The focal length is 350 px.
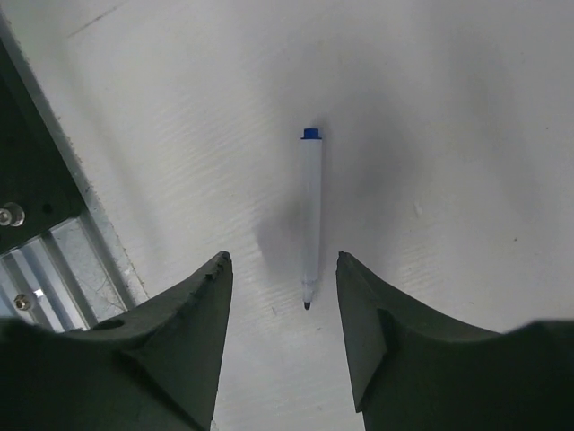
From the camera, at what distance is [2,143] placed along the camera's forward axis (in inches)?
7.12

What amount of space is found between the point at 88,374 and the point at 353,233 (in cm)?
13.6

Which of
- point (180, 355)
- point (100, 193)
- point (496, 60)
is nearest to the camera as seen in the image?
point (180, 355)

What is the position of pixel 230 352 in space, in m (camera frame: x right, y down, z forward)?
(-0.032, 0.073, 0.190)

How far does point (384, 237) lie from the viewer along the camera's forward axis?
6.53 inches

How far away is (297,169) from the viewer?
0.167 meters

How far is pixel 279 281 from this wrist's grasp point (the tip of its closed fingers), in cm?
3.3

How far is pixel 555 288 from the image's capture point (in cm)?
15.7

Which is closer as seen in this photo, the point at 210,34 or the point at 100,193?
the point at 210,34

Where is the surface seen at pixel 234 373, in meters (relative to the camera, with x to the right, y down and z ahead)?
(-0.030, 0.086, 0.192)

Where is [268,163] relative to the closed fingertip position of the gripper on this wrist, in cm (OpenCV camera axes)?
(-0.8, -4.4, 1.9)

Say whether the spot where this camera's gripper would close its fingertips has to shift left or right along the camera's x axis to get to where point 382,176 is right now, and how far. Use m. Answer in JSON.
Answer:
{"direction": "right", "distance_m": 0.045}

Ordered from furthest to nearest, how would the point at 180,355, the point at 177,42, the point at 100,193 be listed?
the point at 100,193, the point at 177,42, the point at 180,355

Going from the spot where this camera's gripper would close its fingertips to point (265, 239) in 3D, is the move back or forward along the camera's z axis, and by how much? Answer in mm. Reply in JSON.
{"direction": "forward", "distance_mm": 26}

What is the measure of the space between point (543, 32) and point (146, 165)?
188 mm

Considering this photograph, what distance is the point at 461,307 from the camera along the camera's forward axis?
166 mm

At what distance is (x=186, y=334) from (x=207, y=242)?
0.344 ft

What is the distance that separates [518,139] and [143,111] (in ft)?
0.577

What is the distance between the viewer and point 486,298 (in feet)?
0.535

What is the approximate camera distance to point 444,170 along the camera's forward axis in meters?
0.156

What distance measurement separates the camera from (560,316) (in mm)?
159

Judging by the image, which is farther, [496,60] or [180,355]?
[496,60]

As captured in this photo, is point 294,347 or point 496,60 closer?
point 496,60

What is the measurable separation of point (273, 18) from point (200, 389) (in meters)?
0.151

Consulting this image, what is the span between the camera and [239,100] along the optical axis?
16.6 cm

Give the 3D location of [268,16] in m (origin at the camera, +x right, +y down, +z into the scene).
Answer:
(-0.009, -0.091, 0.157)

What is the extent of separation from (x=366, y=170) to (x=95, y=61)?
5.73 inches
